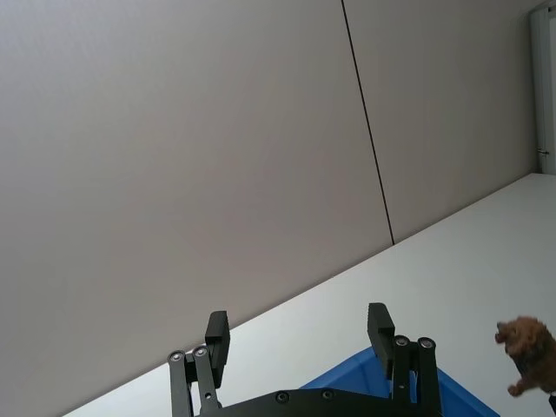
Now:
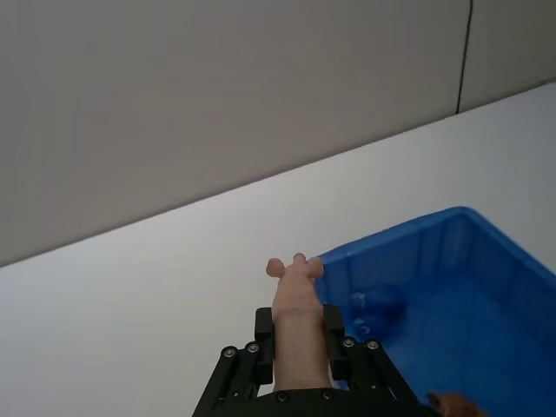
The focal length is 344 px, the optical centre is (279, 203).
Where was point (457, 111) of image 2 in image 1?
[393, 243]
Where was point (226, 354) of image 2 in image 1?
on the gripper
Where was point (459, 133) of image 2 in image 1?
[395, 263]
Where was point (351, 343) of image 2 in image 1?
on the gripper
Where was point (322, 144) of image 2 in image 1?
[279, 291]
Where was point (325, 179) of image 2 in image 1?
[284, 324]
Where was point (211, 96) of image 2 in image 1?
[174, 266]
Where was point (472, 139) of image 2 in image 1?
[406, 267]
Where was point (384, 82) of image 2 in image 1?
[322, 230]
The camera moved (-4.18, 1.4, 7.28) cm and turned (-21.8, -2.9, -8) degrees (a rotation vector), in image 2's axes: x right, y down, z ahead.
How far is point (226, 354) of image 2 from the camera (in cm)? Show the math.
Same point in image 1: it moves with the camera, so can't triangulate
Depth ≈ 14.8 cm
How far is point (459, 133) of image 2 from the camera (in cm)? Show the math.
Same point in image 1: (395, 263)
Lens distortion: small
Corrected for the turn = (395, 263) rotated by (21.8, 2.9, 8) degrees = (414, 148)
Shift in x = 414 − 459 = -45 px
Pixels from centre = 414 − 279 = 135 px
Depth = (focal length × move right − pixels from centre × move ahead) ÷ shift = (344 × (-4.18) − 135 × 7.28) ÷ (-45) = (-1437.92 − 982.8) ÷ (-45) = -2420.72 ÷ (-45) = 53.8 cm
